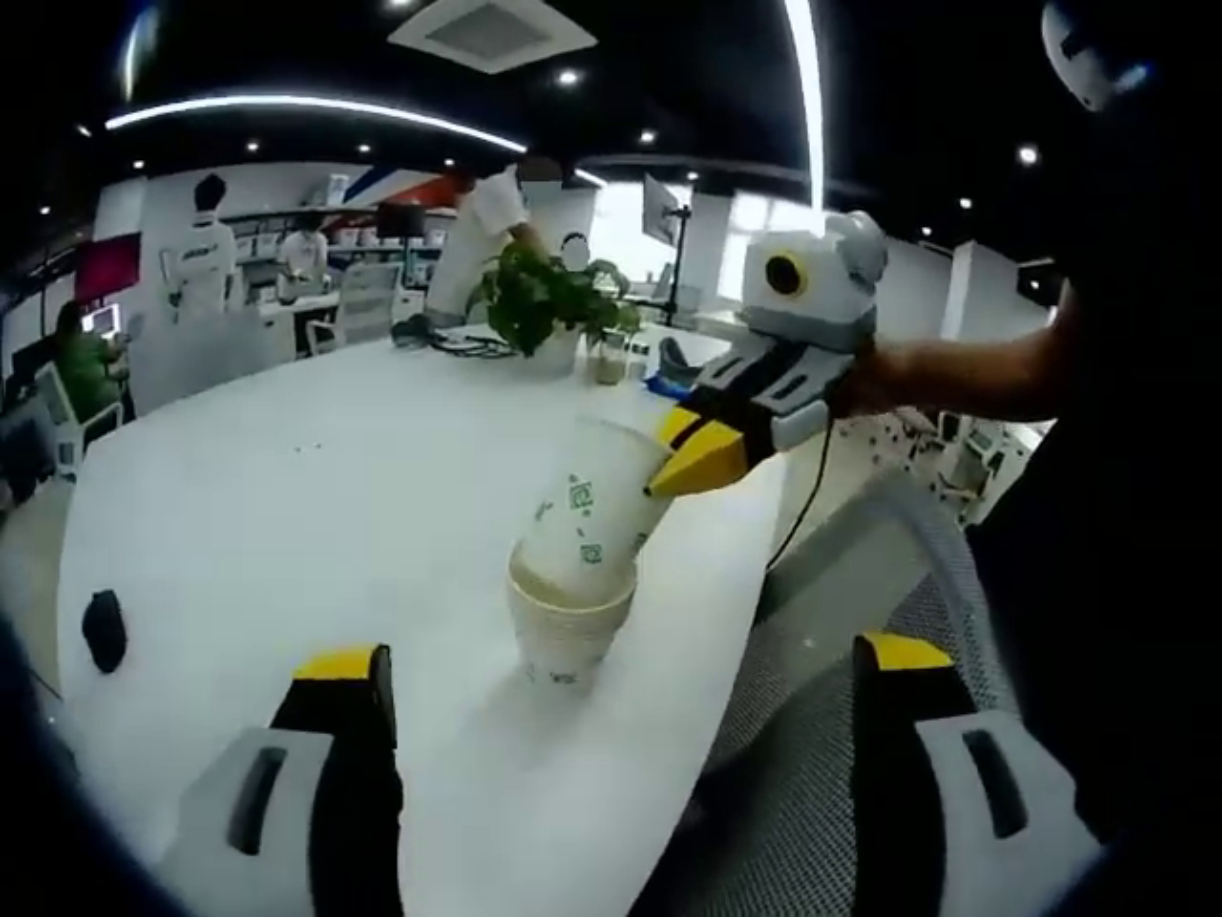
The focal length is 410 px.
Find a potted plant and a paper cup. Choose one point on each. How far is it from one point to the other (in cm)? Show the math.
Potted plant: at (541, 304), depth ≈ 79.2 cm
Paper cup: at (596, 516), depth ≈ 19.1 cm
Gap across the image ≈ 37.9 cm
Depth gap = 79.2 - 19.1 = 60.1 cm
Straight-line distance = √(gap across the image² + depth gap²) = √(37.9² + 60.1²) = 71.1 cm
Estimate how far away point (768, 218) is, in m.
4.75
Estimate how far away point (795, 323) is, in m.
0.21
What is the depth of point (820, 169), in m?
2.94
